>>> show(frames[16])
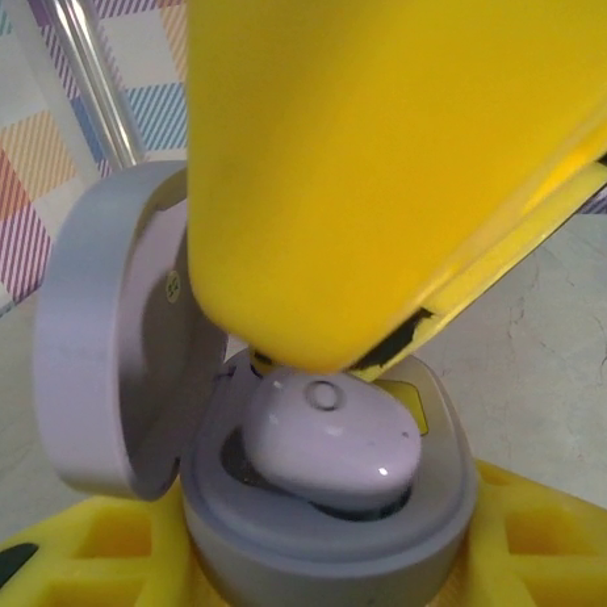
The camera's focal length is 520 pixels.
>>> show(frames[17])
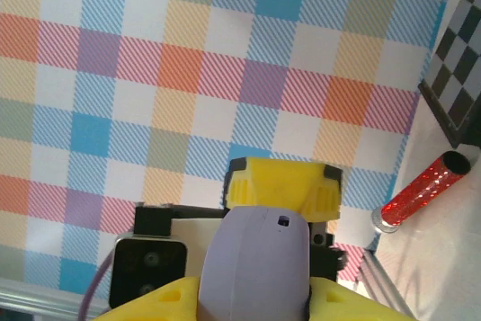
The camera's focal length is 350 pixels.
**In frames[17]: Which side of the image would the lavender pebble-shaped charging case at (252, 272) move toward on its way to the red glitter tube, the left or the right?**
Right.

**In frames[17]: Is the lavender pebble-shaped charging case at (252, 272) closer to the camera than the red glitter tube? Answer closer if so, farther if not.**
Closer.

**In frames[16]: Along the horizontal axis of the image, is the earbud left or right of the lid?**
Right.

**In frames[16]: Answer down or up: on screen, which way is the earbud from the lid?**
Down.

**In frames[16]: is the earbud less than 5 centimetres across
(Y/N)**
Y.

